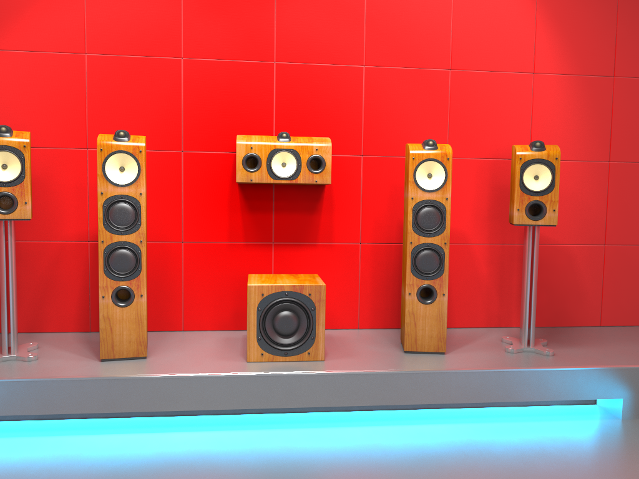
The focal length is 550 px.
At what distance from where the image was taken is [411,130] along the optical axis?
124 inches

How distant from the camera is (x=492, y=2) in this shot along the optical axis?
3157 millimetres

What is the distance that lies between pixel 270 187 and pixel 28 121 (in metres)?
1.32

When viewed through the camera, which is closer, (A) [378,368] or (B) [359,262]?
(A) [378,368]

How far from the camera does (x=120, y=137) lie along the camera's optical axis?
97.2 inches

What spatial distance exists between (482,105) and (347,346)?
1.59 m

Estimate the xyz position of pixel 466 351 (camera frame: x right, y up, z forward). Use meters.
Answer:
(0.74, -0.56, 2.78)

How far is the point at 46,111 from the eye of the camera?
293cm

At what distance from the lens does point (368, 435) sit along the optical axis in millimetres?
2359

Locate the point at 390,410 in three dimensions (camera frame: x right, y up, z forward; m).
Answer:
(0.34, -0.82, 2.65)

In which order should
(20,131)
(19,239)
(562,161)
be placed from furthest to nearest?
(562,161) > (19,239) > (20,131)

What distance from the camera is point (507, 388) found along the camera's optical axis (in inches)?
98.4

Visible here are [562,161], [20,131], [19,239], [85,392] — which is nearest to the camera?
[85,392]

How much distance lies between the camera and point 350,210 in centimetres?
315

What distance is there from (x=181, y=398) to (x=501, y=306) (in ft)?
6.39

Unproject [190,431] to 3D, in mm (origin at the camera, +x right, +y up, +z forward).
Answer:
(-551, -823, 2367)

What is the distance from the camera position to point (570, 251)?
332cm

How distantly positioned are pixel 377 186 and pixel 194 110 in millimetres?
1098

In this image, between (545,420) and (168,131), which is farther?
(168,131)

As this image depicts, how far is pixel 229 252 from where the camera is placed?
3.10 metres

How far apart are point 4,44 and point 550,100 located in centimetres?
302

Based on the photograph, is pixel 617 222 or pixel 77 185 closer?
pixel 77 185

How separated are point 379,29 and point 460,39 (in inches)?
18.6
